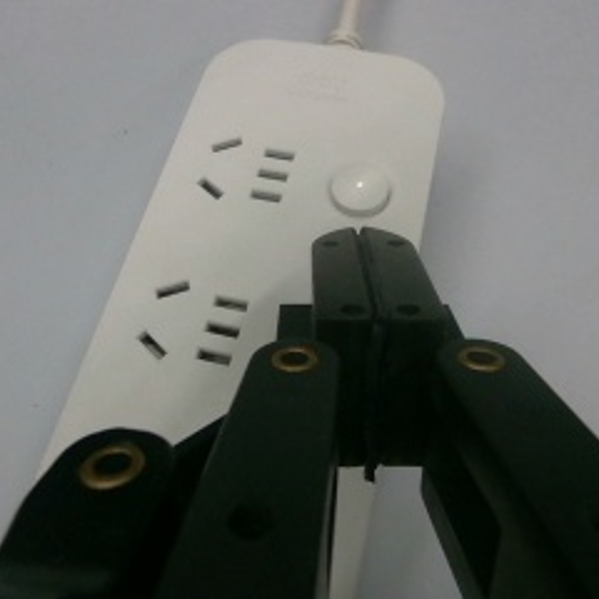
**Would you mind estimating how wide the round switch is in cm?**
approximately 1.5 centimeters

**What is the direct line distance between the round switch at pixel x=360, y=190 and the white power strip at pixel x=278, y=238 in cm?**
approximately 2.4 centimeters

